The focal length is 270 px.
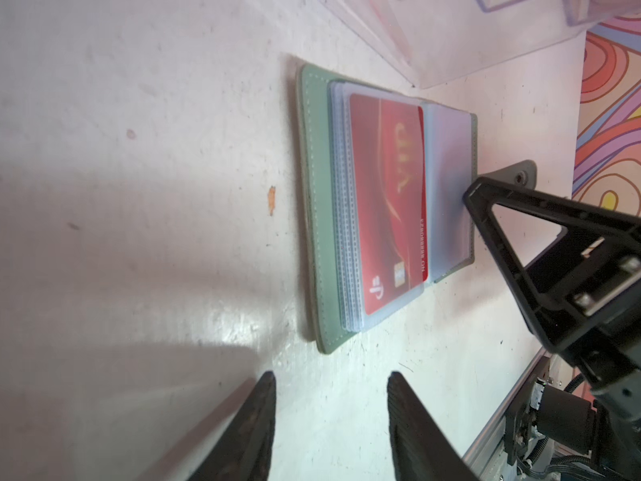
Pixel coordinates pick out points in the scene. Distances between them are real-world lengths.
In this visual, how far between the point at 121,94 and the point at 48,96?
0.014 m

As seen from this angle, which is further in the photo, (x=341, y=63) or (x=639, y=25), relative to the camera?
(x=639, y=25)

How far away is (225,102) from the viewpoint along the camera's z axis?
85 mm

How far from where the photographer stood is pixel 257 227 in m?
0.096

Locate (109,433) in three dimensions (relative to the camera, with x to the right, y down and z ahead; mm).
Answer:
(-57, 49, 76)

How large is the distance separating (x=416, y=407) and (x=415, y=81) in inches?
5.79

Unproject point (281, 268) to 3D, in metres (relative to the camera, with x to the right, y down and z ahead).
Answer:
(-0.015, 0.010, 0.104)

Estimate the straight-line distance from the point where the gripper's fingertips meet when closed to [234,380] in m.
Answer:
0.034

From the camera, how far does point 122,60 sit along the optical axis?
2.72 inches

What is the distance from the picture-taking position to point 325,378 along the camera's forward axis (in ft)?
0.408

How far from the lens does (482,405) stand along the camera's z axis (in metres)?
0.266

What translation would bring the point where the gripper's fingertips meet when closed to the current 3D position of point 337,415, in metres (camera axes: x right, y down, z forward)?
(0.005, 0.030, 0.037)

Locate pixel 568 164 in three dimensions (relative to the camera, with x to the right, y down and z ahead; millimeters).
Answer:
(446, -128, 459)

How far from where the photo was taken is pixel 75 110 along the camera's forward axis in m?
0.065

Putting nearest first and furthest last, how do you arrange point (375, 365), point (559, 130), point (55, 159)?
1. point (55, 159)
2. point (375, 365)
3. point (559, 130)

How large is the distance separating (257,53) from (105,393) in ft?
0.340

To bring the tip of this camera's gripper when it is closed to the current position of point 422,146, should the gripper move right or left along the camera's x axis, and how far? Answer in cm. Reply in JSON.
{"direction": "right", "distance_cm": 5.1}

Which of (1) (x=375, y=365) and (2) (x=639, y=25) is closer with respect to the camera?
(1) (x=375, y=365)

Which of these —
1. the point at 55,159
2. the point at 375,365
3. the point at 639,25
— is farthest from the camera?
the point at 639,25

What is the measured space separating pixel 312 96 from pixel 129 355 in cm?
9.6

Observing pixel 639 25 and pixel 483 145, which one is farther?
pixel 639 25

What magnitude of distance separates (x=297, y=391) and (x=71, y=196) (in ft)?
0.321

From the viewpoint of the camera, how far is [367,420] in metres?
0.148

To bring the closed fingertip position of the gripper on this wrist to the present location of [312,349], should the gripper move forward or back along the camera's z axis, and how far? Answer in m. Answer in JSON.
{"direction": "forward", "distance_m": 0.023}

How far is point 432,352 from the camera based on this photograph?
18.8cm

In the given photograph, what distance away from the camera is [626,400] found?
113 millimetres

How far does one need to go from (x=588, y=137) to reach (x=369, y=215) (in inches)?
27.33
